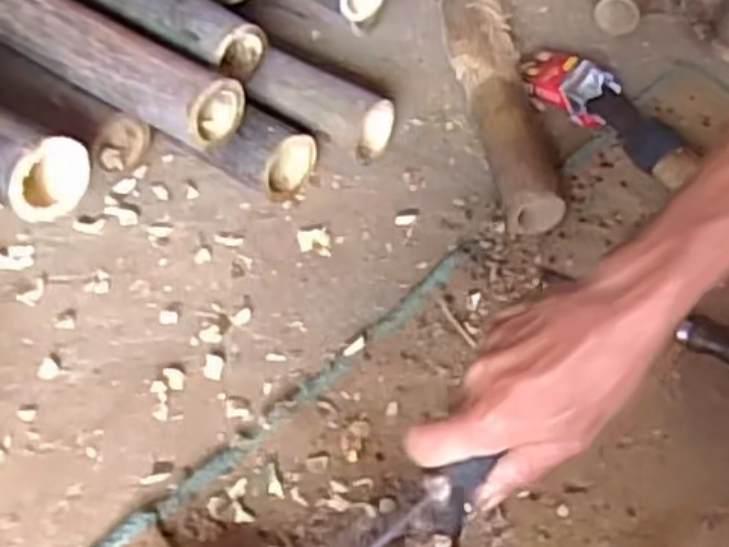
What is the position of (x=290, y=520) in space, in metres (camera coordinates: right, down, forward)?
(-0.049, 0.172, 0.656)

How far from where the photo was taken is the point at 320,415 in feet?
2.301

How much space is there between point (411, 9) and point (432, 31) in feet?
0.147

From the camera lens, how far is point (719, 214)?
43.6 cm

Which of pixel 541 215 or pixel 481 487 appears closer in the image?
pixel 481 487

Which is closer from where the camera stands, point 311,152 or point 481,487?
point 481,487

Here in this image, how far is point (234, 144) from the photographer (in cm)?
81.8

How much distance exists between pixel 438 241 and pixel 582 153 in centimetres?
18.7

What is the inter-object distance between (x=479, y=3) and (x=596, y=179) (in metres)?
0.240

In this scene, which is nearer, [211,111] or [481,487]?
[481,487]

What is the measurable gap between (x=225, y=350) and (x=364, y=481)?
0.166 metres

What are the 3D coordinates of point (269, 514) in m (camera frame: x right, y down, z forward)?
(-0.064, 0.168, 0.658)

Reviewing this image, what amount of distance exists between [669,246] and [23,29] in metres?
0.638

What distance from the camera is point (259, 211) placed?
846 mm

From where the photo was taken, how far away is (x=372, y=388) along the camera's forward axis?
718 mm

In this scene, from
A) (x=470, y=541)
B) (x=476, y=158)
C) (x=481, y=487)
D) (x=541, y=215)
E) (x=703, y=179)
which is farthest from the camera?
(x=476, y=158)

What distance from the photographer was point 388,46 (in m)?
0.978

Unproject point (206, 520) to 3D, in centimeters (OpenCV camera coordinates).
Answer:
(-10.6, 16.9, 65.4)

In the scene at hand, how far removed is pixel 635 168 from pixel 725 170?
418mm

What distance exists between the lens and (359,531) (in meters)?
0.647

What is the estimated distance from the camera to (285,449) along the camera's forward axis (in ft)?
2.254

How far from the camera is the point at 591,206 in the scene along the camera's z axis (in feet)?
2.711

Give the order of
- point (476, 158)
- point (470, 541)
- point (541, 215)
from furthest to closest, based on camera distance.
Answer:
1. point (476, 158)
2. point (541, 215)
3. point (470, 541)
